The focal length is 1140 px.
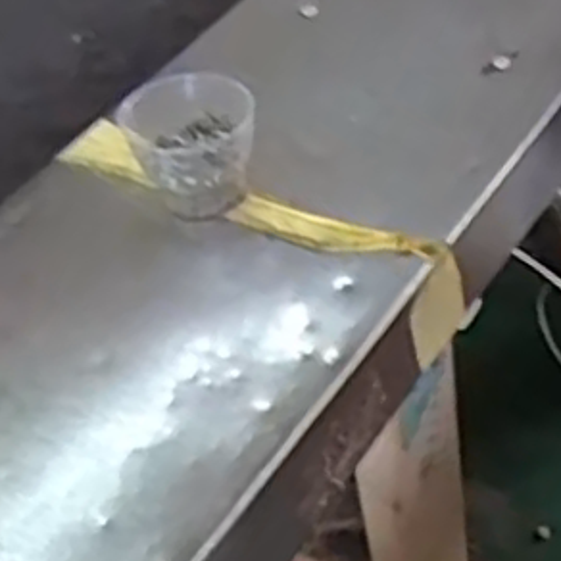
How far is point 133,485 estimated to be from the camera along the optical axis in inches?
18.54

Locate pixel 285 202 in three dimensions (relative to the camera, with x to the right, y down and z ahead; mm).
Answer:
(3, -39, 574)

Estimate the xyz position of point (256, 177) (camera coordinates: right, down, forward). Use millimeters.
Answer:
(-12, -54, 601)

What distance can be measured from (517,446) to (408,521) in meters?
0.400

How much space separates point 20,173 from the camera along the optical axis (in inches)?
27.46

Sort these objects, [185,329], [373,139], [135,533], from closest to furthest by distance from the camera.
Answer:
1. [135,533]
2. [185,329]
3. [373,139]

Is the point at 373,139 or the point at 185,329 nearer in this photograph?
the point at 185,329

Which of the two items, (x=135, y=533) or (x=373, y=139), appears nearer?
(x=135, y=533)

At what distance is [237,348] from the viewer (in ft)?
1.676

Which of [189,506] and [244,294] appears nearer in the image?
[189,506]

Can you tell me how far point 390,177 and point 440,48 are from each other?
99 millimetres

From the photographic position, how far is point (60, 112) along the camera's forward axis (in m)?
0.739

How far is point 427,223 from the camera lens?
0.578 m

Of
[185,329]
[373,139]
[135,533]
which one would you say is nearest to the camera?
[135,533]

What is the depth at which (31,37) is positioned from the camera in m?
0.794

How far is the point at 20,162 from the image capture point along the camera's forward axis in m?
0.707

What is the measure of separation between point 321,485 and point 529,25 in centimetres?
31.4

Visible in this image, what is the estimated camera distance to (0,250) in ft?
1.876

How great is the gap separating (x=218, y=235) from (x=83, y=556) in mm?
181

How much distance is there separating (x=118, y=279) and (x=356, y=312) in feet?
0.389

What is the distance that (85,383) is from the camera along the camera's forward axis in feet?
1.658

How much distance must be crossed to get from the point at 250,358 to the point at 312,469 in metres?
0.058

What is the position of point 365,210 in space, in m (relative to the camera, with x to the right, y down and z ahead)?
(0.044, -0.036, 0.586)
